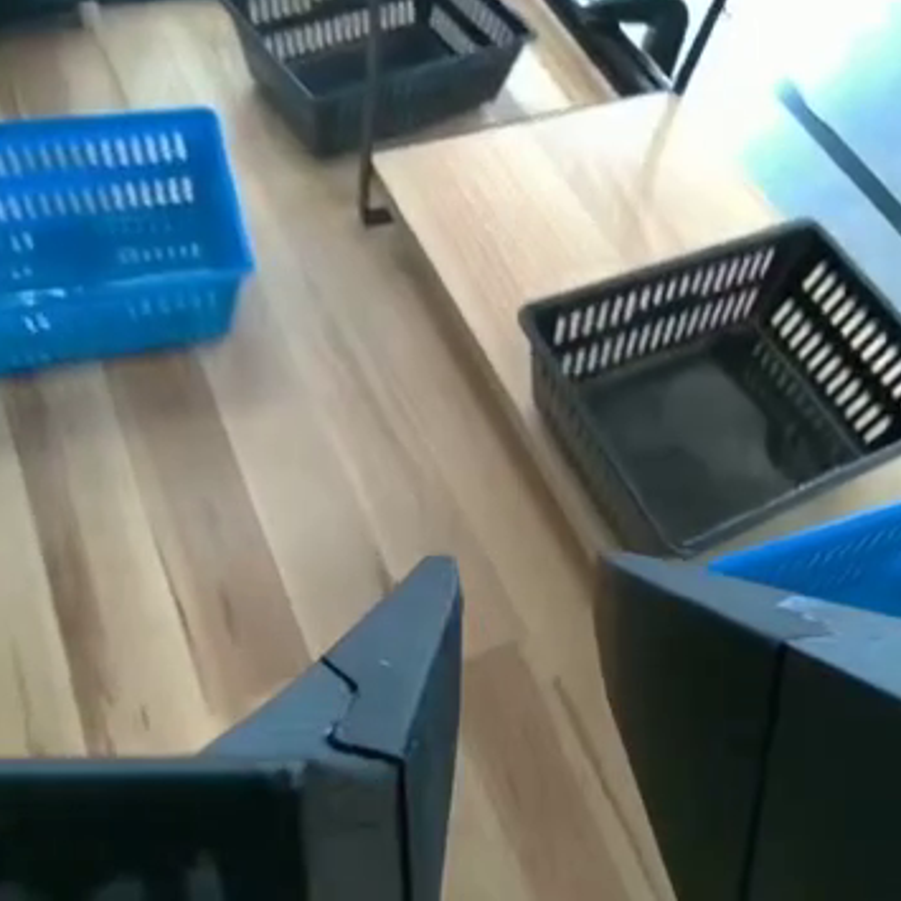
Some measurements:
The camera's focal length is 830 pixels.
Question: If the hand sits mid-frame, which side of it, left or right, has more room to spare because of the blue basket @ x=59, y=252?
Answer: right

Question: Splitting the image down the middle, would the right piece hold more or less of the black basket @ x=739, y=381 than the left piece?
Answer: more

